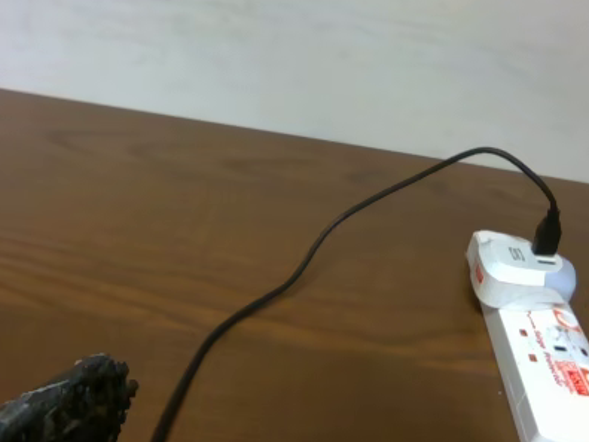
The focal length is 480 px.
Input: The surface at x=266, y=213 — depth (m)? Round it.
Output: ~0.47m.
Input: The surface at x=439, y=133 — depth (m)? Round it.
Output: ~0.60m.
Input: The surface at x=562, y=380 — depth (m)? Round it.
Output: ~0.28m.
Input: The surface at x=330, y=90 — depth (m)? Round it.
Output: ~0.59m.
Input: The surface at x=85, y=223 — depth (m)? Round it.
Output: ~0.44m.
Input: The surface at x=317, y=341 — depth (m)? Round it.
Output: ~0.34m.
